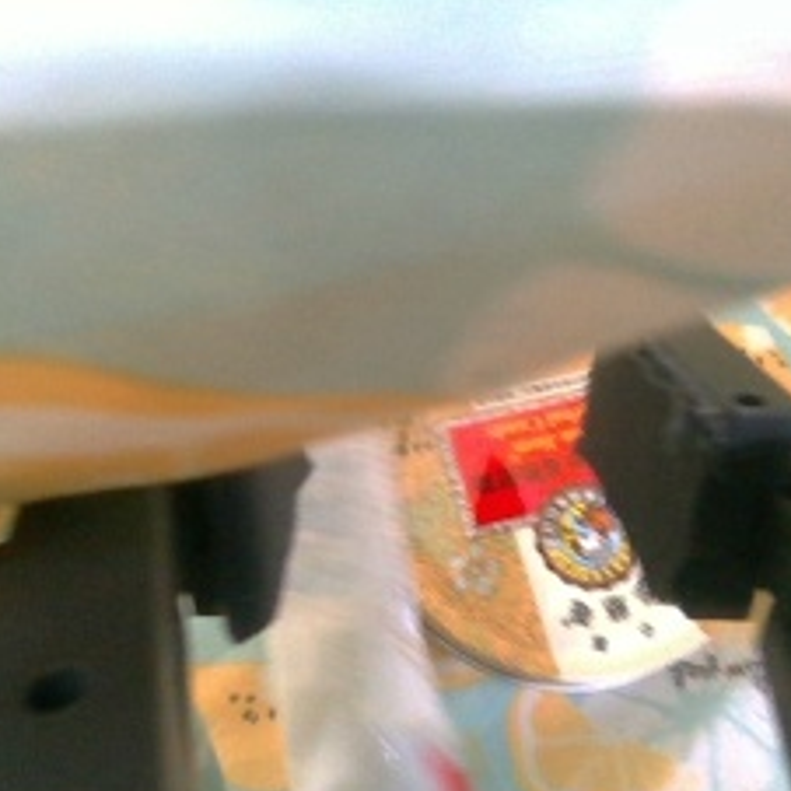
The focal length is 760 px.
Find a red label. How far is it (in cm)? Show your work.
Position in the image: (516, 460)
Edge pixels: (513, 409), (538, 511)
Size in pixels = √((538 − 513)² + (511 − 409)²) = 105 px
Actual size ≈ 1.9 cm
Distance = focal length × actual size ÷ size in pixels = 760 × 1.9 ÷ 105 = 13.8 cm
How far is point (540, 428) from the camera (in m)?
0.135
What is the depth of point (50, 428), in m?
0.063
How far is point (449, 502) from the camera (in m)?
0.131
